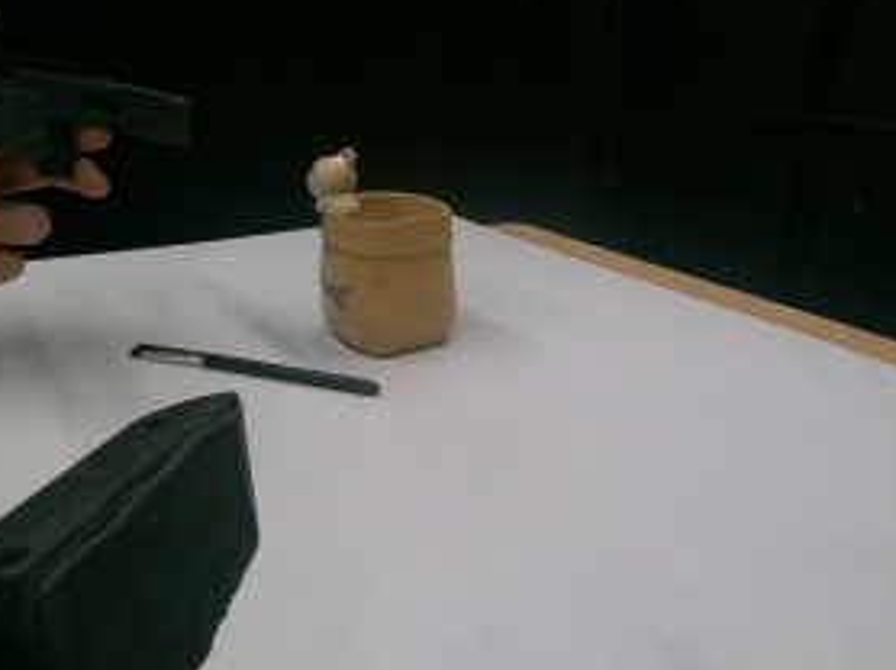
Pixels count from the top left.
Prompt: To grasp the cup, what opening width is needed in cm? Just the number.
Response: 7.4

